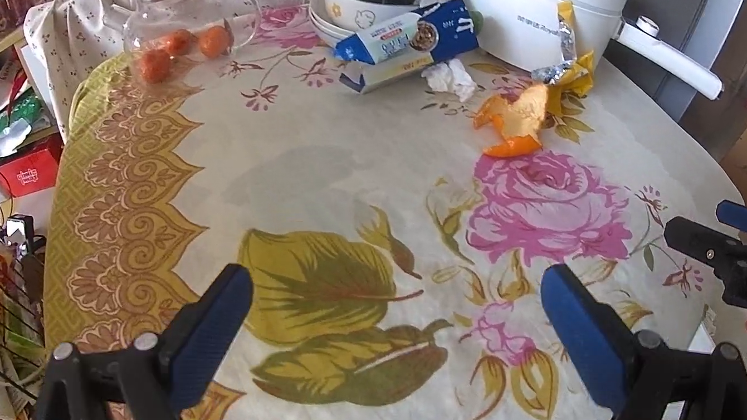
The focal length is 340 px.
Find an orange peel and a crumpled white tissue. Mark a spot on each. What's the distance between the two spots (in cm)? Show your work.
Orange peel: at (514, 122), depth ≈ 30.6 cm
Crumpled white tissue: at (448, 78), depth ≈ 32.6 cm
Difference across the image ≈ 7.4 cm
Depth difference = 32.6 − 30.6 = 2.0 cm
Distance = √(difference across the image² + depth difference²) = √(7.4² + 2.0²) = 7.7 cm
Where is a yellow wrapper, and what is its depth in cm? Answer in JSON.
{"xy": [574, 74], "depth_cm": 32.1}
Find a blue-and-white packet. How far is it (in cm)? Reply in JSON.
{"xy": [411, 41], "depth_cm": 30.1}
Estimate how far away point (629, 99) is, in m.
0.411
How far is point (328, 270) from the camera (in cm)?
21.1
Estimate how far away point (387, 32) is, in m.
0.283
